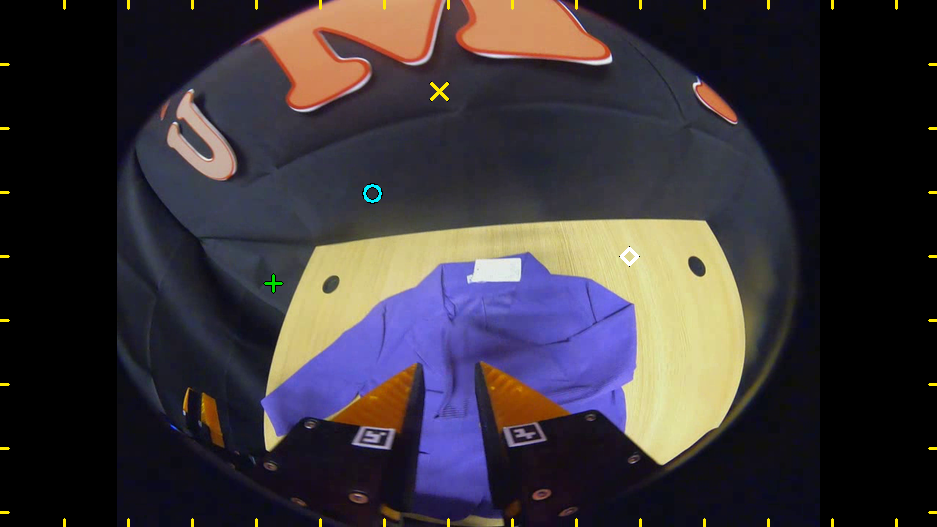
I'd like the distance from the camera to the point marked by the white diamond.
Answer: roughly 40.1 centimeters
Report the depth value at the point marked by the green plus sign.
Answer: roughly 64.0 centimeters
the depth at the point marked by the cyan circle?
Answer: roughly 36.5 centimeters
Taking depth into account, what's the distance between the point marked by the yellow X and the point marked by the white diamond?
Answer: roughly 45.6 centimeters
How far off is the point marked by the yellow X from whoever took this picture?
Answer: roughly 18.5 centimeters
